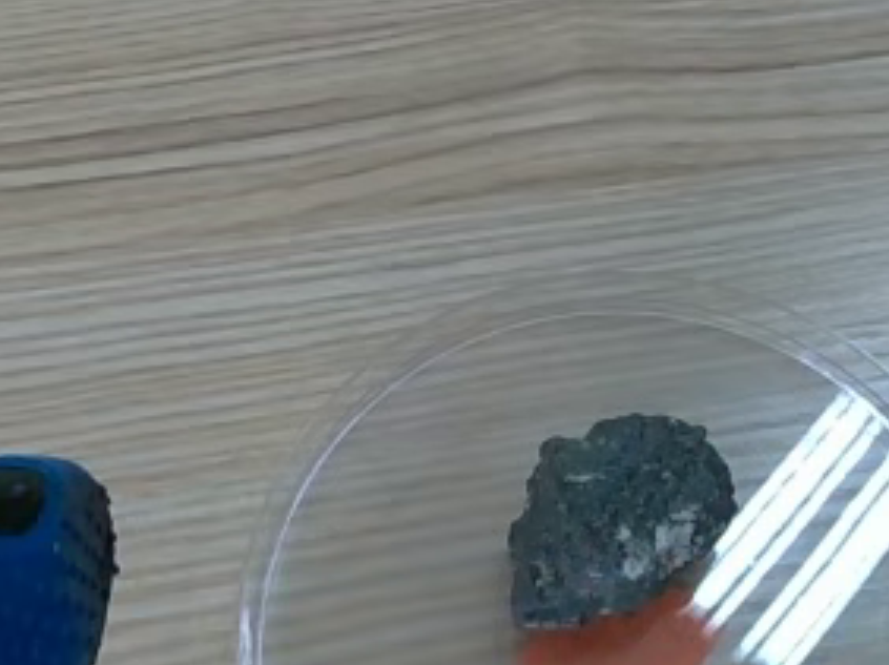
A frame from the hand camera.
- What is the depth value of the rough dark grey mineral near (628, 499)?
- around 15.5 centimeters
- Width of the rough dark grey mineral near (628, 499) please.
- around 2.9 centimeters
